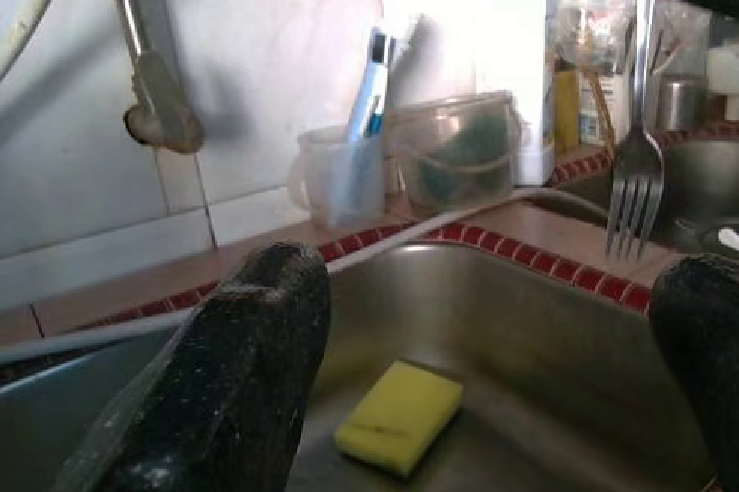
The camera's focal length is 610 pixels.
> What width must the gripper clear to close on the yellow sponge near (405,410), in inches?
3.6
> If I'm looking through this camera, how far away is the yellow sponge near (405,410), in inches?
19.5
